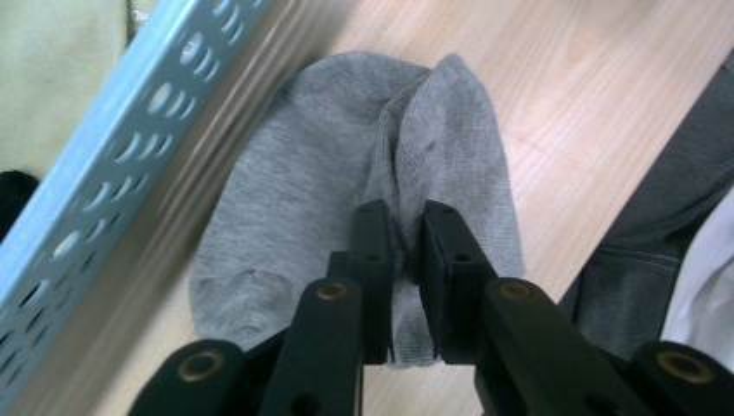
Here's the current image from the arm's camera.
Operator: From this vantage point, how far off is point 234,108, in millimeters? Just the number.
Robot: 148
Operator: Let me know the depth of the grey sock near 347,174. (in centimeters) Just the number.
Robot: 13.8
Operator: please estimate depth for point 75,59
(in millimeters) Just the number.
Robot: 118
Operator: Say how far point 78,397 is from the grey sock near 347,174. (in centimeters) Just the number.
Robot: 14.4
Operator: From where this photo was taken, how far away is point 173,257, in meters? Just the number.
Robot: 0.152
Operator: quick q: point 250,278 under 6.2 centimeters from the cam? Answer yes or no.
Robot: no
